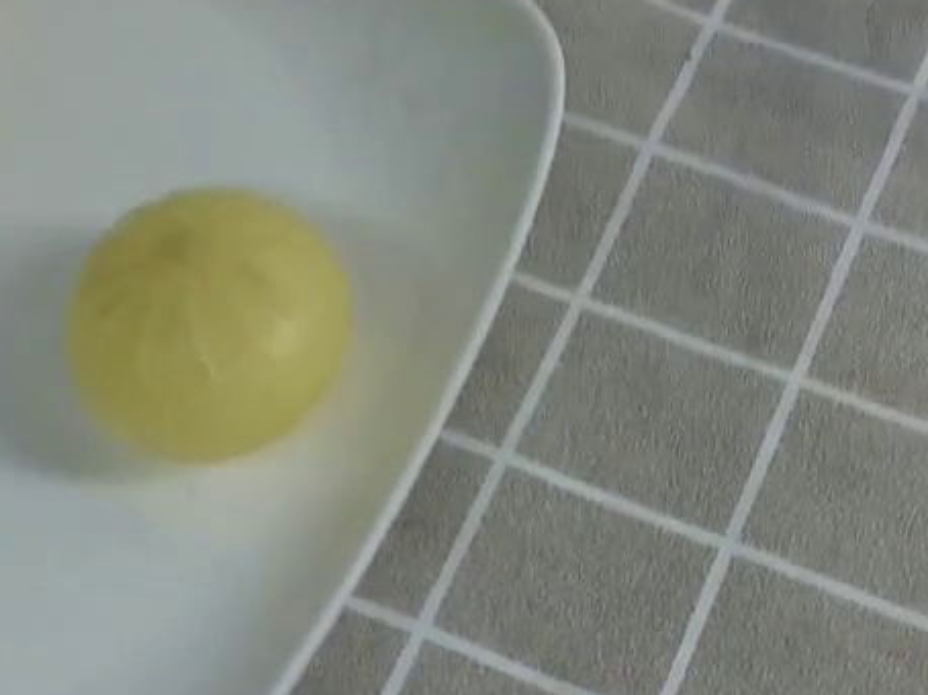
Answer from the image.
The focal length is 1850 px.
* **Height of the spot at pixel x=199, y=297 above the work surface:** 0.048m
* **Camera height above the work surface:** 0.343m
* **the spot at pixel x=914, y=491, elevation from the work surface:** 0.000m
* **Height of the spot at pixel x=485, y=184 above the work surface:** 0.018m
